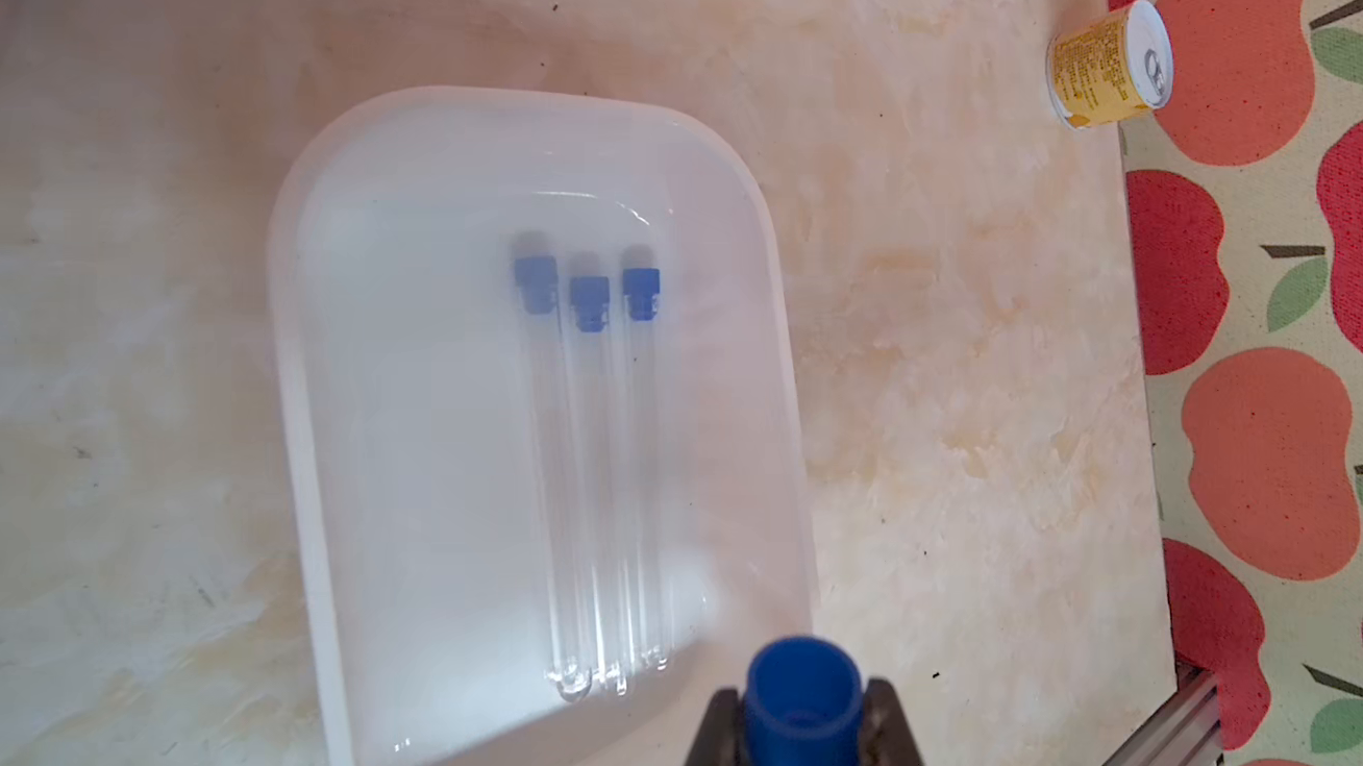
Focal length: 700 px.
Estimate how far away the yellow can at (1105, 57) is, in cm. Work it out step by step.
Actual span ≈ 7.0 cm
Edges: (1092, 25), (1131, 117)
Span in pixels = √((1131 − 1092)² + (117 − 25)²) = 100 px
Distance = focal length × actual span / span in pixels = 700 × 7.0 / 100 = 49.0 cm
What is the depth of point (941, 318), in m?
0.442
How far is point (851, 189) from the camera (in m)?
0.400
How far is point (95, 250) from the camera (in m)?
0.202
